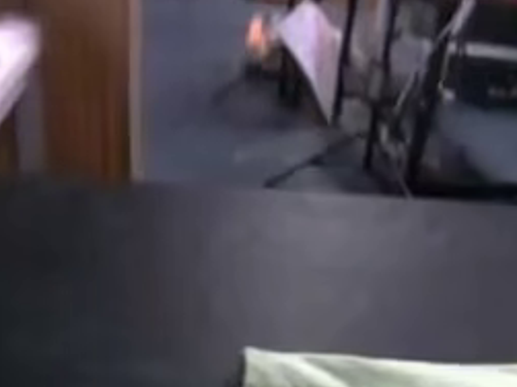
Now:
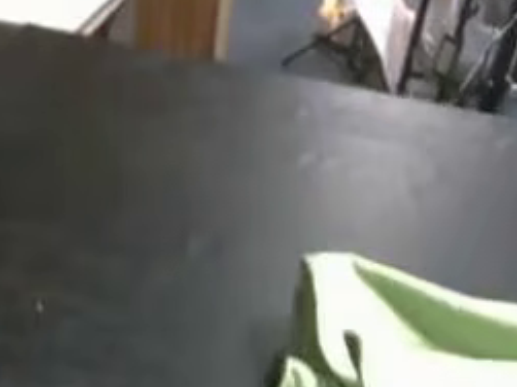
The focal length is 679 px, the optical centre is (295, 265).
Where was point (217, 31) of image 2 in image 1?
[130, 108]
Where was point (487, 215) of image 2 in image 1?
[429, 352]
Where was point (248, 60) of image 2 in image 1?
[179, 99]
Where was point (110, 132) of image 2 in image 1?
out of view
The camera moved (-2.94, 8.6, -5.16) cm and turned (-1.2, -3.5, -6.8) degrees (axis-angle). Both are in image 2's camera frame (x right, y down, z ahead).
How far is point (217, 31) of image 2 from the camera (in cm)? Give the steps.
Same point in image 1: (130, 108)
Lens distortion: small
With the camera's turn undone = (130, 108) rotated by (1.2, 3.5, 6.8) degrees = (193, 79)
Shift in y = 79 - 31 = 48 px
Pixels from centre = 79 - 265 = -186 px
Depth = (focal length × move down - pixels from centre × move ahead) / shift = (679 × 8.6 - (-186) × (-5.16)) / 48 = (5839.4 - 959.76) / 48 = 4879.64 / 48 = 101.7 cm
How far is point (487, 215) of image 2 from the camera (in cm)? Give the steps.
Same point in image 1: (429, 352)
Lens distortion: small
With the camera's turn undone = (429, 352) rotated by (1.2, 3.5, 6.8) degrees = (462, 357)
Shift in y = 357 - 215 = 142 px
Pixels from centre = 357 - 265 = 92 px
Depth = (focal length × move down - pixels from centre × move ahead) / shift = (679 × 8.6 - 92 × (-5.16)) / 142 = (5839.4 - (-474.72)) / 142 = 6314.12 / 142 = 44.5 cm
